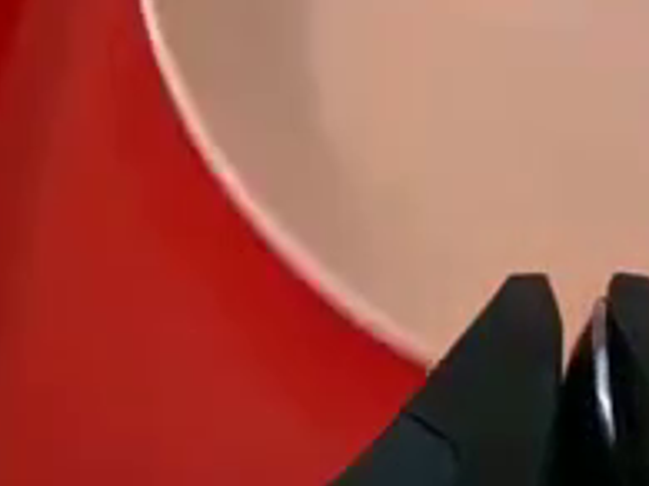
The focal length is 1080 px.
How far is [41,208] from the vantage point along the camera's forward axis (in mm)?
258

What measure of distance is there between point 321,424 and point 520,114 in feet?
0.311

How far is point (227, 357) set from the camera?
0.250m

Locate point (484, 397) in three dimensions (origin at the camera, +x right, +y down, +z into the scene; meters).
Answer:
(0.012, 0.011, 0.077)

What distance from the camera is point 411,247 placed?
25.7cm

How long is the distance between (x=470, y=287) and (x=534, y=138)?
0.047 metres

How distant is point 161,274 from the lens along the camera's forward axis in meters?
0.255

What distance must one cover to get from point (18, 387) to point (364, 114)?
0.330ft

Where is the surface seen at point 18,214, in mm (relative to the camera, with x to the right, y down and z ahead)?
(-68, -7, 257)

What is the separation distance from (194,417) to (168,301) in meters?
0.027

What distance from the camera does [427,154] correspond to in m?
0.269

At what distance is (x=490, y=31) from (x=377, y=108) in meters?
0.041

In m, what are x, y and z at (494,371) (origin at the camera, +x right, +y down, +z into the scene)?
(0.013, 0.010, 0.081)

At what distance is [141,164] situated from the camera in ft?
0.870

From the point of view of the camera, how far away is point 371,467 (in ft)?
0.223

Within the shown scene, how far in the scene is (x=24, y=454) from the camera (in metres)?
0.237

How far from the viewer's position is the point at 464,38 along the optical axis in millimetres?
284

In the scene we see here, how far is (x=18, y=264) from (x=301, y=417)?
7.1 cm
